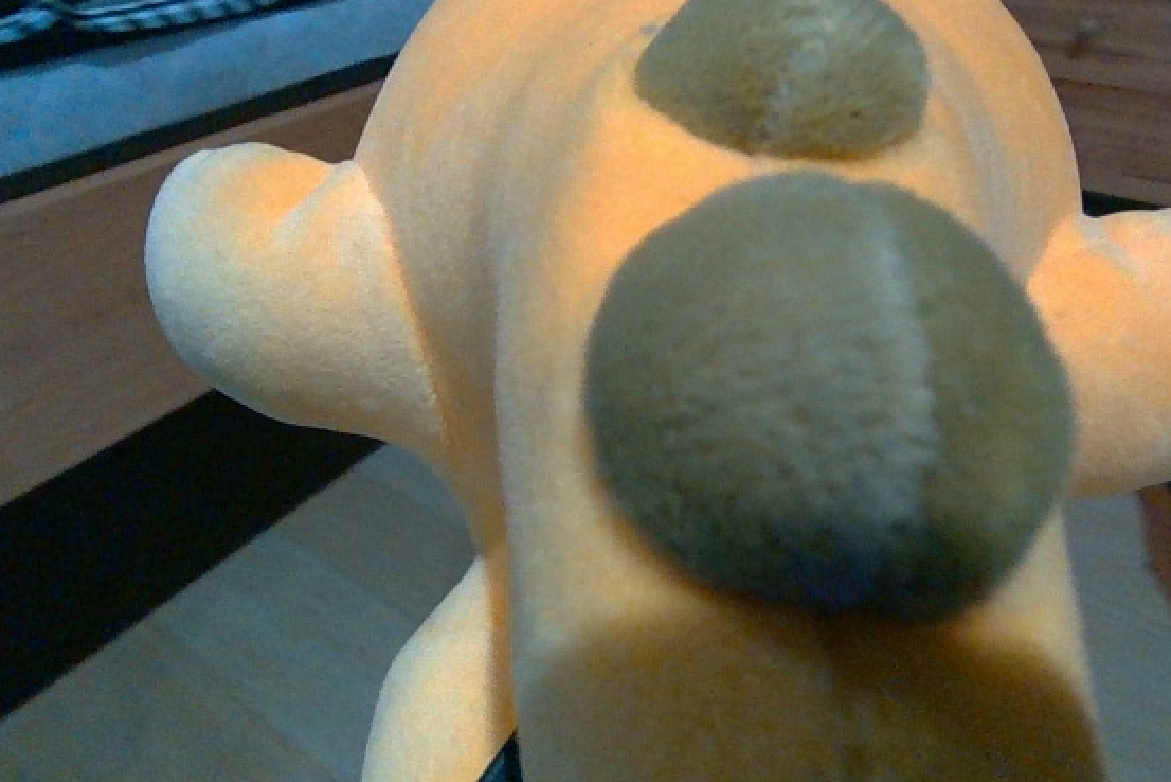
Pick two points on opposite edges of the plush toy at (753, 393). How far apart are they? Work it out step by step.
Real span ≈ 12.2 cm
Edge pixels: (386, 683), (1070, 144)
Span in pixels = √((1070 - 386)² + (683 - 144)²) = 871 px
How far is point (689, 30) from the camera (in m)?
0.065
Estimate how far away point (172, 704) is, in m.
0.665
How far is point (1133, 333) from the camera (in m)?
0.111
